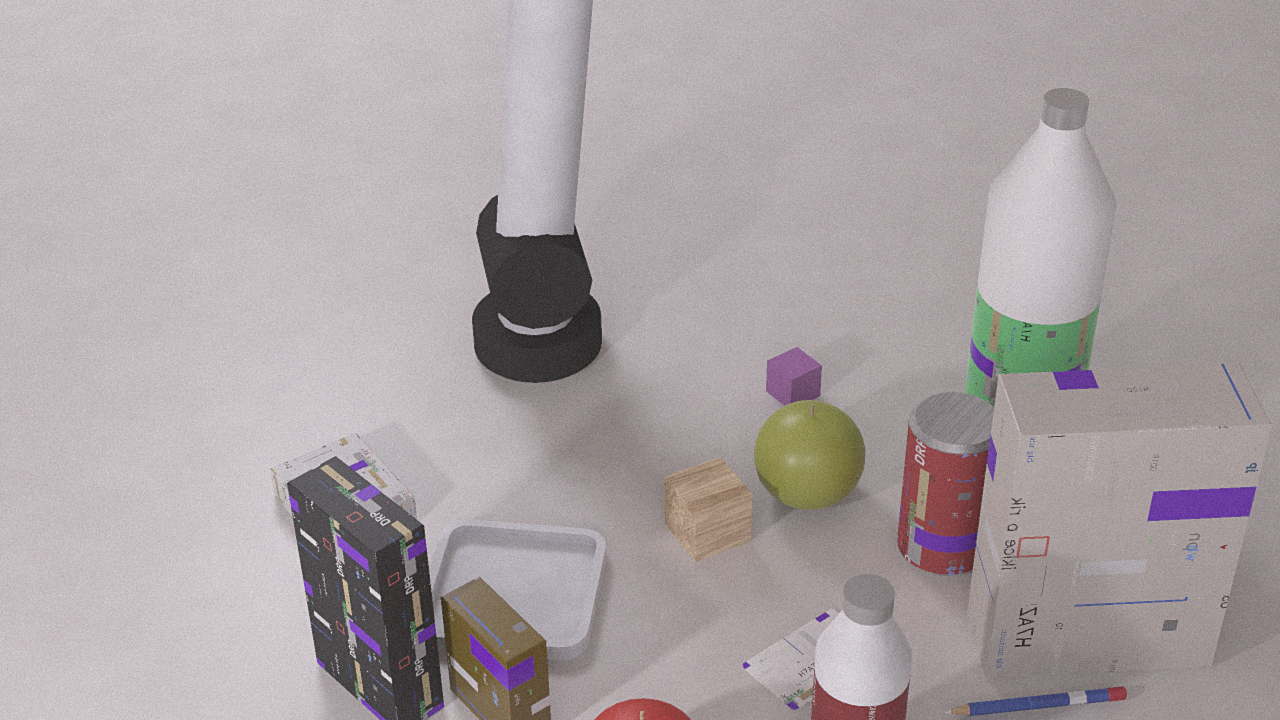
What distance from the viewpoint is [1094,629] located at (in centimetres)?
122.9

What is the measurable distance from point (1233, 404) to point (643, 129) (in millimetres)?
822

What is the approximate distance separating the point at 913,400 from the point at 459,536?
38.6 centimetres

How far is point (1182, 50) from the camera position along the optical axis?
6.412 feet

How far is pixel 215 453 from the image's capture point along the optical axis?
145.0 cm

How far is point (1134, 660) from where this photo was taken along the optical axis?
4.100ft

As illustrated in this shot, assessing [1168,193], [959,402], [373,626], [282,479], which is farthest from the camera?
[1168,193]

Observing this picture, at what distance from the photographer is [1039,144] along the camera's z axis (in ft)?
4.141

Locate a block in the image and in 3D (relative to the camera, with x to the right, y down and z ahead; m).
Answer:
(708, 509), at (0.049, 0.106, 1.322)

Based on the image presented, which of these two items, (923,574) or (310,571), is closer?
(310,571)

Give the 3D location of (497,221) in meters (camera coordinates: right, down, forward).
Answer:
(-0.113, -0.110, 1.471)

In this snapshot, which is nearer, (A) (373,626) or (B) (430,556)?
(A) (373,626)

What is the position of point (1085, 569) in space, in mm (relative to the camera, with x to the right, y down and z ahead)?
(286, 135, 1195)

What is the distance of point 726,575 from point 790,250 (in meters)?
0.422

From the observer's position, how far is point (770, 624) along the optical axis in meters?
1.296

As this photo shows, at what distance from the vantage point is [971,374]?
1.382m

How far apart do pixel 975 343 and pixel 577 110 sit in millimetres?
344

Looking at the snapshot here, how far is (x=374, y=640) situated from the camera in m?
1.176
